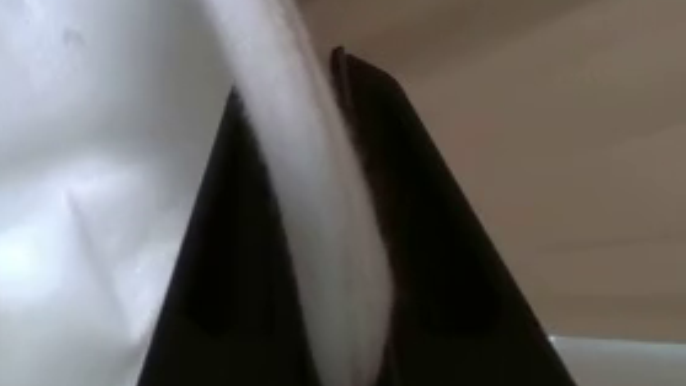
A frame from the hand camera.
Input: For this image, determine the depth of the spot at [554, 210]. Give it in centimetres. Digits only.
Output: 121.1
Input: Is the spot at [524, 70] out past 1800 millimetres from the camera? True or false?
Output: False.
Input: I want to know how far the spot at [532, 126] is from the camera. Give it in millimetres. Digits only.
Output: 1072
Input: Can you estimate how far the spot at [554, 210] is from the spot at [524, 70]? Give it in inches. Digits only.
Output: 11.7
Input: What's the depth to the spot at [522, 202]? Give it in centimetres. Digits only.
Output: 124.7
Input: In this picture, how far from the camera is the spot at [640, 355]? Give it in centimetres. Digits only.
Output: 136.3
